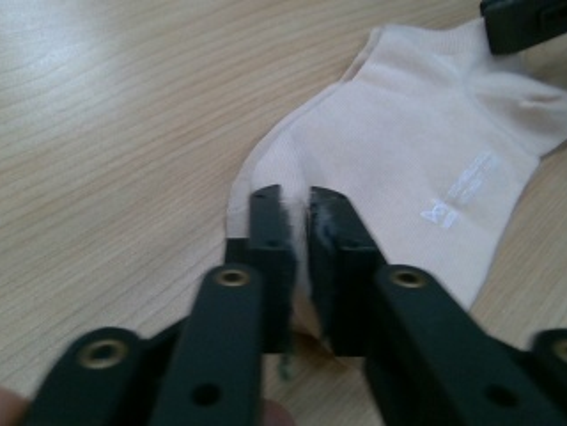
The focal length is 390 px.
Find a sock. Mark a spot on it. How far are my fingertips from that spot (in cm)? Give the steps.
Where the fingertips would meet: pixel (289, 238), depth: about 11.4 cm
Sock: pixel (413, 151), depth: about 15.3 cm
Forward = object depth - fingertip depth = 15.3 - 11.4 = 3.9 cm
Right of the fingertips: about 5.3 cm
Down from the fingertips: about -3.2 cm
Straight-line distance = sqrt(forward^2 + right^2 + down^2) = sqrt(3.9^2 + 5.3^2 + (-3.2)^2) = 7.3 cm
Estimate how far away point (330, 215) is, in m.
0.090
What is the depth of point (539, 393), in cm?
4.7
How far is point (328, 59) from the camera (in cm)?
19.0
